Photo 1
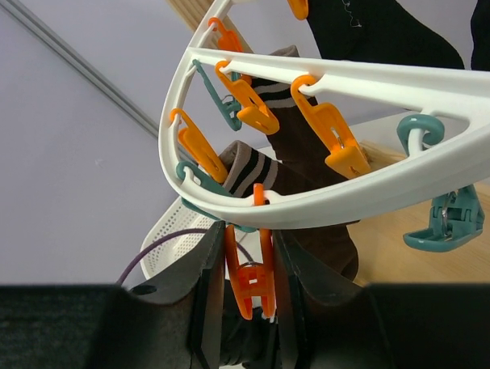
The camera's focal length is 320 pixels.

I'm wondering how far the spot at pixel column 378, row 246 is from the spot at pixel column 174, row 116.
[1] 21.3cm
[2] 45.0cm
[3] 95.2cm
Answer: [2]
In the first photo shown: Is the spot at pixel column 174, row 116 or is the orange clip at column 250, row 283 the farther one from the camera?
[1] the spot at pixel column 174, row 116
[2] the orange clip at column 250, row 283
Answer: [1]
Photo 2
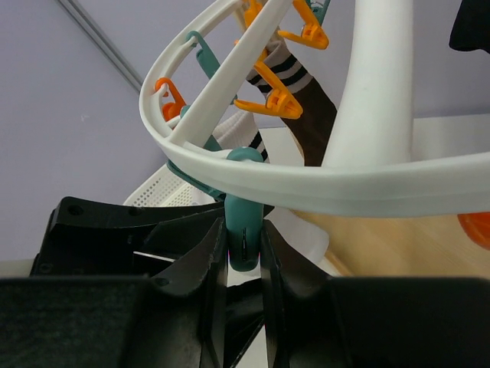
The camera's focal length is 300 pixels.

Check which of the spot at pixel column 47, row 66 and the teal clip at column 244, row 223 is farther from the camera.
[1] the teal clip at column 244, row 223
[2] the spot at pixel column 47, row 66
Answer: [2]
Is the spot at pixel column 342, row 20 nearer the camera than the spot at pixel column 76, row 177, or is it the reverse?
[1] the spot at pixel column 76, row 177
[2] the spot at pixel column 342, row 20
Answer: [2]
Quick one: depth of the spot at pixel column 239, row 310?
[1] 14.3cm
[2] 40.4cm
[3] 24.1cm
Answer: [1]
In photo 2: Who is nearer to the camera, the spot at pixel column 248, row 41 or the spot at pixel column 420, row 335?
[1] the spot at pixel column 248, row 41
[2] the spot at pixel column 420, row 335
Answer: [2]
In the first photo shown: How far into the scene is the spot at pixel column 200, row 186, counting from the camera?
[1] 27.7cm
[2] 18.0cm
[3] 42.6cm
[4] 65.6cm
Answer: [2]
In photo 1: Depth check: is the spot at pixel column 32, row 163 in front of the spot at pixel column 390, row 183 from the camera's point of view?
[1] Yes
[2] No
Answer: [2]
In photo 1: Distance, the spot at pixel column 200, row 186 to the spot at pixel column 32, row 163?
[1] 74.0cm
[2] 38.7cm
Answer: [1]
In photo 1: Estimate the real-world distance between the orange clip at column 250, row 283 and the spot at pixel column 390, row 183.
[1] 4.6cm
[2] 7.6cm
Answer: [2]
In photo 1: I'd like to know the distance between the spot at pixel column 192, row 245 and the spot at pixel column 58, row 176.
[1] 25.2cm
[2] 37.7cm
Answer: [2]
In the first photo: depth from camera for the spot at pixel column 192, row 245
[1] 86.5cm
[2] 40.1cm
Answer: [1]
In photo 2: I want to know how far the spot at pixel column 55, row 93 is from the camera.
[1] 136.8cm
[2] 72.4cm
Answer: [2]
